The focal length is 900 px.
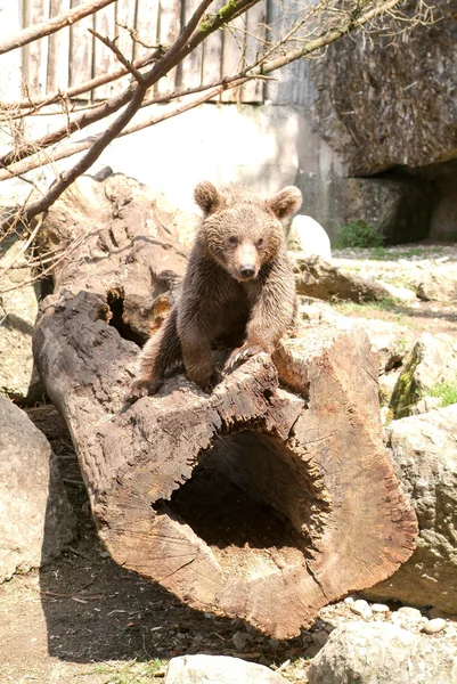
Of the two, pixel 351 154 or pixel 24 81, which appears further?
pixel 351 154

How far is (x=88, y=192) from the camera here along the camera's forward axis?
7.35 meters

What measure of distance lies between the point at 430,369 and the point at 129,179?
10.3 feet

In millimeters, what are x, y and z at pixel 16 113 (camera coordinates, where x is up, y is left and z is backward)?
(1519, 1409, -5953)

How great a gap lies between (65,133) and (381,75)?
5.83 metres

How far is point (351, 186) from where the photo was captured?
11555 mm

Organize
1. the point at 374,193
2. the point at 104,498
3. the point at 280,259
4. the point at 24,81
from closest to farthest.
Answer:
the point at 104,498 < the point at 280,259 < the point at 24,81 < the point at 374,193

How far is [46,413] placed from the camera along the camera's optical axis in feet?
23.2

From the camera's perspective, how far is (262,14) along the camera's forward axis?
433 inches

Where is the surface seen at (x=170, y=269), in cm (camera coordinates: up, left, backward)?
(50, 40, -614)

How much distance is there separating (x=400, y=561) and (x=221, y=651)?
958mm

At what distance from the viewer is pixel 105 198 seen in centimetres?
734

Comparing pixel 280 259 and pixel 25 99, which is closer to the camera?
pixel 280 259

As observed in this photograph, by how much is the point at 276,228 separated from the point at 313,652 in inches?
85.4

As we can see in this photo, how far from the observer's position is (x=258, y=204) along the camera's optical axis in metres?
4.88

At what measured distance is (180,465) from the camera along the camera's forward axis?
3812mm

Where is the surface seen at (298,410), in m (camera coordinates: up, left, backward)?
(-0.30, -0.30, -3.88)

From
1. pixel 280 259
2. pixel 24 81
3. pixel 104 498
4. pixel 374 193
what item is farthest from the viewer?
pixel 374 193

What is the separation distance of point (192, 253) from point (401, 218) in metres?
7.25

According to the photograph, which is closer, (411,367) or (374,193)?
(411,367)

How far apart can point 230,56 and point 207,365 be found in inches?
295

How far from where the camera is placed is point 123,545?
12.5 ft

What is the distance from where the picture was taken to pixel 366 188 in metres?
11.5
